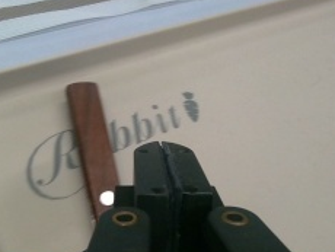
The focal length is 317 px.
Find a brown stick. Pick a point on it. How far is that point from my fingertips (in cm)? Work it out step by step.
Where the fingertips would meet: pixel (156, 170), depth ~ 11.2 cm
Brown stick: pixel (90, 143), depth ~ 14.6 cm
Forward = object depth - fingertip depth = 14.6 - 11.2 = 3.4 cm
Right of the fingertips ~ -2.7 cm
Down from the fingertips ~ -1.2 cm
Total distance = sqrt(forward**2 + right**2 + down**2) = sqrt(3.4**2 + (-2.7)**2 + (-1.2)**2) = 4.5 cm
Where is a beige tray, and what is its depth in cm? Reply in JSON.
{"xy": [329, 99], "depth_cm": 20.4}
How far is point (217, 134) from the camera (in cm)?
17.3
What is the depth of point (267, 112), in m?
0.188
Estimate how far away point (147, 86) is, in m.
0.178
